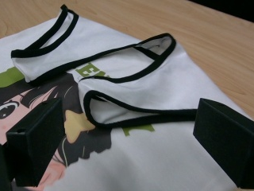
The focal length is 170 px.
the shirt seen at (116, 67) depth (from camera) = 22.0cm.
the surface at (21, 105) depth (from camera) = 17.3cm.
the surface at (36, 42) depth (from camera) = 23.1cm.
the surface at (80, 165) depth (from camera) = 13.7cm.
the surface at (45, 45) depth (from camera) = 23.7cm.
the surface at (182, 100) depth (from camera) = 18.2cm.
